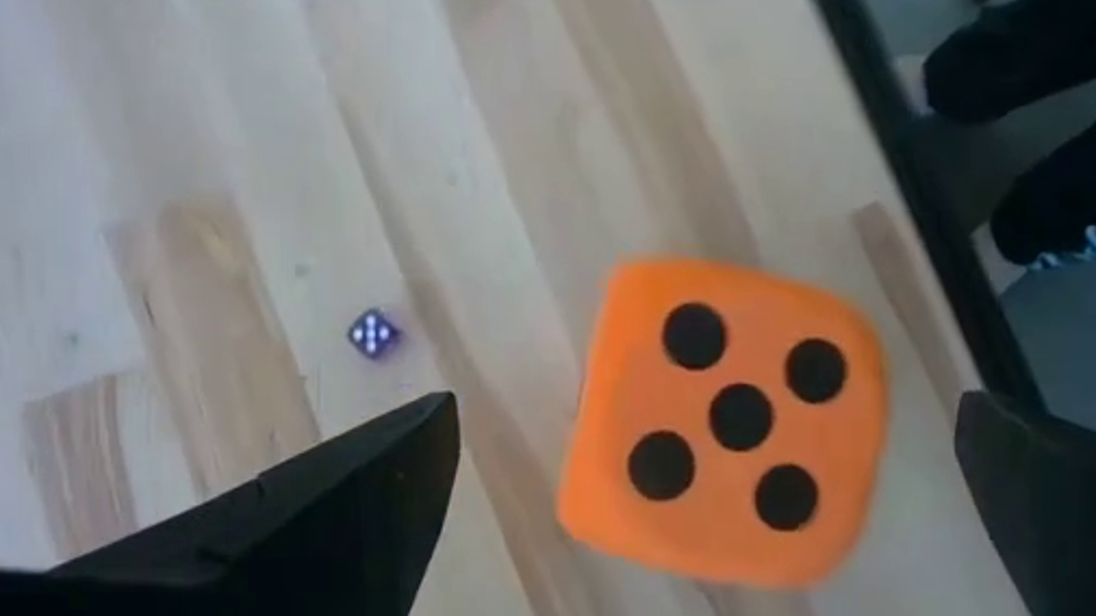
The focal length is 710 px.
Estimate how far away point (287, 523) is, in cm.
6.5
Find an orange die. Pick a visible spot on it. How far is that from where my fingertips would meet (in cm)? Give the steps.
Where the fingertips would meet: at (713, 417), depth ≈ 11.0 cm
Orange die: at (721, 465), depth ≈ 17.3 cm
Forward = object depth − fingertip depth = 17.3 − 11.0 = 6.3 cm
Right of the fingertips ≈ 0.8 cm
Down from the fingertips ≈ 2.3 cm
Total distance = √(forward² + right² + down²) = √(6.3² + 0.8² + 2.3²) = 6.8 cm
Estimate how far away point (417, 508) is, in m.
0.092
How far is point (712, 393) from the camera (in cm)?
17.5
